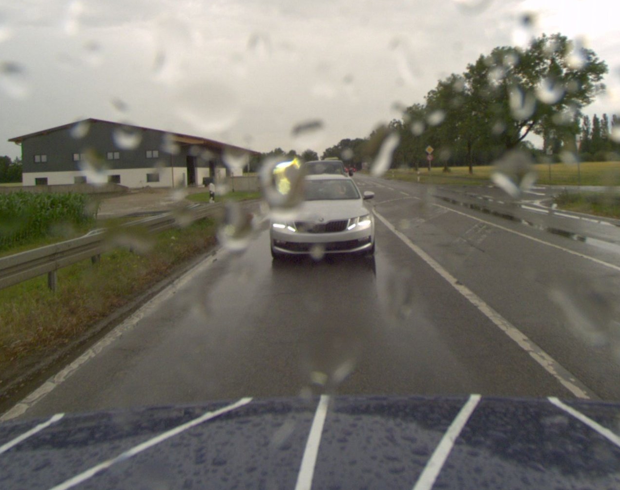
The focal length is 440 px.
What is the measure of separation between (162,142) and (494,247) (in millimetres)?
63066

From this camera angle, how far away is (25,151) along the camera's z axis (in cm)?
6555

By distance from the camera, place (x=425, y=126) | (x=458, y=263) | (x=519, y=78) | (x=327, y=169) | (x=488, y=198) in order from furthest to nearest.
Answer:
(x=425, y=126) → (x=519, y=78) → (x=488, y=198) → (x=327, y=169) → (x=458, y=263)

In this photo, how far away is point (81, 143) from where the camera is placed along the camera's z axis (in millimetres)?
65079

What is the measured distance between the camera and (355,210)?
755cm

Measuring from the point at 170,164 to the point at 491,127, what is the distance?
1819 inches

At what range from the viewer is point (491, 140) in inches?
1667

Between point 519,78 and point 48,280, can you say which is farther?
point 519,78

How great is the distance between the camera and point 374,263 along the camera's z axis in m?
7.74

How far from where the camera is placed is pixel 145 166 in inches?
2572

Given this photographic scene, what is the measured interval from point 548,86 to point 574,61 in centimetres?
288

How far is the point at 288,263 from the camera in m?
7.41

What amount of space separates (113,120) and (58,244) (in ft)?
181

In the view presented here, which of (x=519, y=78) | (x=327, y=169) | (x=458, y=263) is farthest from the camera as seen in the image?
(x=519, y=78)

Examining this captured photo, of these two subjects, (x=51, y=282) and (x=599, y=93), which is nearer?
(x=51, y=282)

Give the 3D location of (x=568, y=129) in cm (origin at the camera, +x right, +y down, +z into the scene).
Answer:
(2068, -913, 3368)

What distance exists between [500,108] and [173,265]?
3689 centimetres

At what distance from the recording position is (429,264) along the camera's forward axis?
7.59 m

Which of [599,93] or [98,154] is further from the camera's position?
[98,154]

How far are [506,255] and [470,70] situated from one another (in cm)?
3556

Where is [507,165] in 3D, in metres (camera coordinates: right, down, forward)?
(19.05, -7.60, 41.32)

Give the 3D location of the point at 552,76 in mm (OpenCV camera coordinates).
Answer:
(20719, -14224, 35222)

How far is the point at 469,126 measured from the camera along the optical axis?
42785 mm
